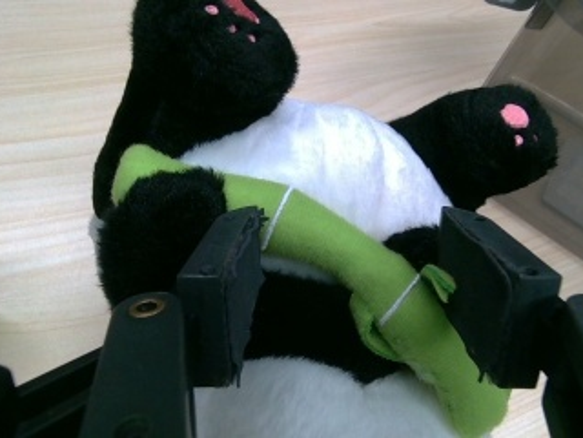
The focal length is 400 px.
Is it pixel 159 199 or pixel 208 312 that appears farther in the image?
pixel 159 199

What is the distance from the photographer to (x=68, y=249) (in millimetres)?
205

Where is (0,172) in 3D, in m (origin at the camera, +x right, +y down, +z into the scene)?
(-0.154, -0.025, 0.218)

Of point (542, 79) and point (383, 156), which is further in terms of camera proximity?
point (542, 79)

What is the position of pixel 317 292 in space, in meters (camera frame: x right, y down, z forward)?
(0.008, 0.022, 0.118)

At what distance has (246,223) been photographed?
0.288 ft

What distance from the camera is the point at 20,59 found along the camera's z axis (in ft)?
0.827

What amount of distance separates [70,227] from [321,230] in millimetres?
159

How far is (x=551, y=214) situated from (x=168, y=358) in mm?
276

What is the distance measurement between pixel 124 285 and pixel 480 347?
0.082 meters

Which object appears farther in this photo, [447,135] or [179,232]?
[447,135]

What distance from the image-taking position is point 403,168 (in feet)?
0.423

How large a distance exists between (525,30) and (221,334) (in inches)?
7.29

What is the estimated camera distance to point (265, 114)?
13.2cm

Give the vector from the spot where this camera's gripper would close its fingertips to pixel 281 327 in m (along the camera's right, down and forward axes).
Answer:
(-0.019, 0.024, 0.004)

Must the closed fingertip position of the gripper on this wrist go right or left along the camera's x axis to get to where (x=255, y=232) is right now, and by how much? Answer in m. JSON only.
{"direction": "left", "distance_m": 0.024}

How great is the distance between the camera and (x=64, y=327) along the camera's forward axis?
0.189m

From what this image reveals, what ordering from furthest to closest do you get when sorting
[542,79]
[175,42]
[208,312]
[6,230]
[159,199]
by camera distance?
[6,230] > [542,79] > [175,42] > [159,199] > [208,312]

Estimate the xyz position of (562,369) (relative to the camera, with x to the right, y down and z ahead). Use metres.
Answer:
(0.046, 0.025, 0.064)

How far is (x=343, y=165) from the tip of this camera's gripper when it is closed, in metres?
0.027

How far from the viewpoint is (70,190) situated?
8.61 inches

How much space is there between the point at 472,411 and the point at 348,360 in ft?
0.121

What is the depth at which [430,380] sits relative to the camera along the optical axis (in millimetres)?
110

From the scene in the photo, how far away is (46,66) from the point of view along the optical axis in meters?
0.253

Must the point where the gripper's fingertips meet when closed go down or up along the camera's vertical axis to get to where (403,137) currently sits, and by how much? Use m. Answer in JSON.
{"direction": "up", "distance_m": 0.037}

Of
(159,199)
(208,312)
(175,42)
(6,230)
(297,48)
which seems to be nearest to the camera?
(208,312)

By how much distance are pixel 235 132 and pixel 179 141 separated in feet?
0.060
